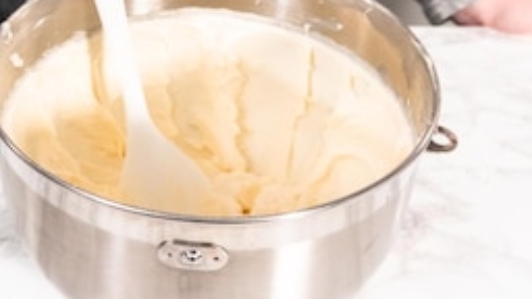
What distance is the stainless steel mixing bowl at pixel (x=210, y=252) from the camera at?
Answer: 567 millimetres.
